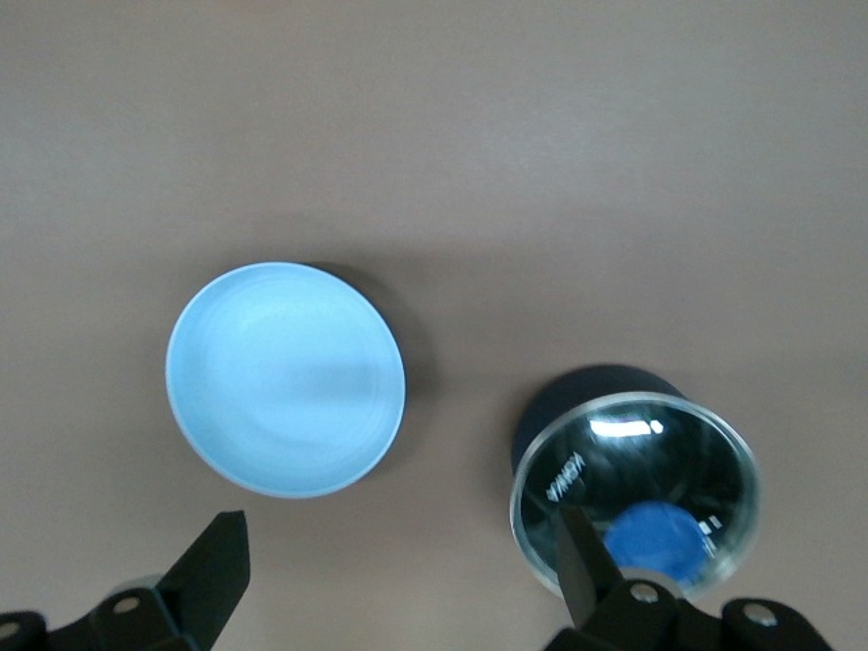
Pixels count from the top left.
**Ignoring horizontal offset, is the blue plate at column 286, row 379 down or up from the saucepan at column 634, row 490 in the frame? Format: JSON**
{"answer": "up"}

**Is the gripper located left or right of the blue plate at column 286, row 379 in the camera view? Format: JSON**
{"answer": "right"}

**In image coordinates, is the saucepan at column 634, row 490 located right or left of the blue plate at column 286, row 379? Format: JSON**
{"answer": "right"}

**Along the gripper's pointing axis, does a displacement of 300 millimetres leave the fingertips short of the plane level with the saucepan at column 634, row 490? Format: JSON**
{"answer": false}

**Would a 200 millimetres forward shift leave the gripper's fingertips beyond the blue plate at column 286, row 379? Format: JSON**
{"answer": false}

